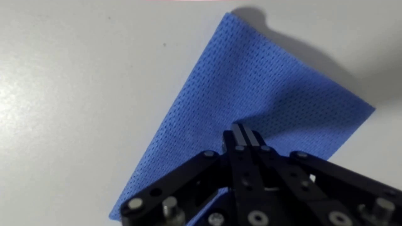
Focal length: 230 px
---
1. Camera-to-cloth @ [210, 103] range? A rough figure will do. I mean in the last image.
17 cm from the camera.
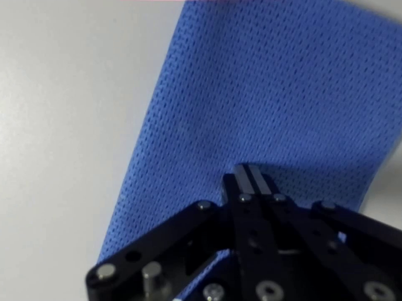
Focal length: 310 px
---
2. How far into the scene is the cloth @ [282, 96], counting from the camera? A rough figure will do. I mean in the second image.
Estimated at 16 cm.
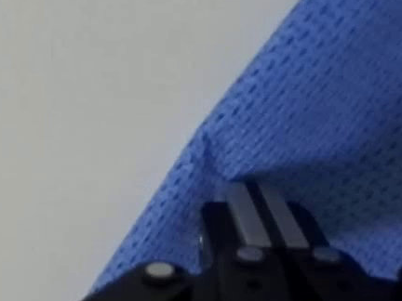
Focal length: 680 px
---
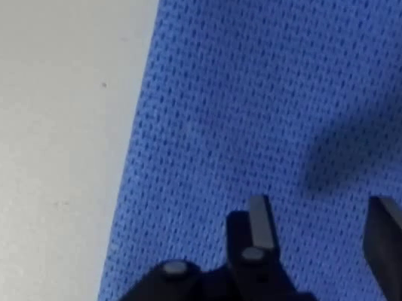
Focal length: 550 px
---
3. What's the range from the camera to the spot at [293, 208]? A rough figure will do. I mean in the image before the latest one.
I'd estimate 16 cm.
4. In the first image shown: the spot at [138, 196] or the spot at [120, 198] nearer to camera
It's the spot at [138, 196].
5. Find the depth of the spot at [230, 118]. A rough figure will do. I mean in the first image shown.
Close to 17 cm.
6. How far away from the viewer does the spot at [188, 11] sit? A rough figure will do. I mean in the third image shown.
Around 17 cm.
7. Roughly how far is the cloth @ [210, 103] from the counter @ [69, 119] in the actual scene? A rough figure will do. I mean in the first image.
11 cm
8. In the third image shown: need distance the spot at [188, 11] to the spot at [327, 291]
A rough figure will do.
8 cm or so.
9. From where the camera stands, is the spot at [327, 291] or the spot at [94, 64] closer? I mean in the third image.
The spot at [327, 291] is nearer.
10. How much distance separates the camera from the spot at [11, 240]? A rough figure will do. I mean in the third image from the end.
19 cm.
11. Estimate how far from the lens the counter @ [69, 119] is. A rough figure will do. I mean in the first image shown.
Maybe 18 cm.
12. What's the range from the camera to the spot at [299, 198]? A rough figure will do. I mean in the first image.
The camera is 9 cm from the spot at [299, 198].
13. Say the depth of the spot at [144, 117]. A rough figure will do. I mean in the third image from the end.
About 18 cm from the camera.
